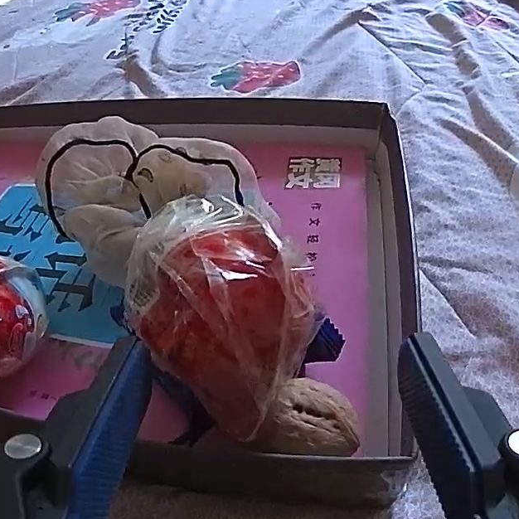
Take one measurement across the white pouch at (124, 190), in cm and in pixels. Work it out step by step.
True span ≈ 8.5 cm
Endpoints: (56, 226), (220, 141)
Span in the image = √((220 − 56)² + (226 − 141)²) = 185 px
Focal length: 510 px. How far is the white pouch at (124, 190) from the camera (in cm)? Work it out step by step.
Distance = focal length × true span / span in the image = 510 × 8.5 / 185 = 23.4 cm
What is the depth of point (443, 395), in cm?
8.9
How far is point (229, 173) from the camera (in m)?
0.23
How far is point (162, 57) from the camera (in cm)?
44.0
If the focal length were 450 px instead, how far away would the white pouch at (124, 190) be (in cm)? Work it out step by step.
Distance = focal length × true span / span in the image = 450 × 8.5 / 185 = 20.7 cm
